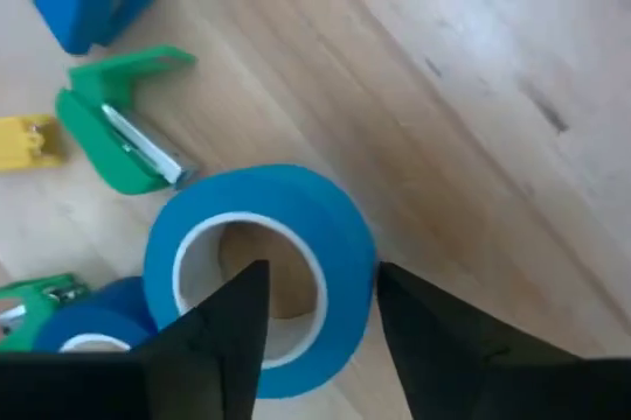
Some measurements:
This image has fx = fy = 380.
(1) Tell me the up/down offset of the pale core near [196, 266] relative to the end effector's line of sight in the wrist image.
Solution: 0.6 cm up.
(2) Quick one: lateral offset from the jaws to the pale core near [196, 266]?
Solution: Looks like 3.6 cm left.
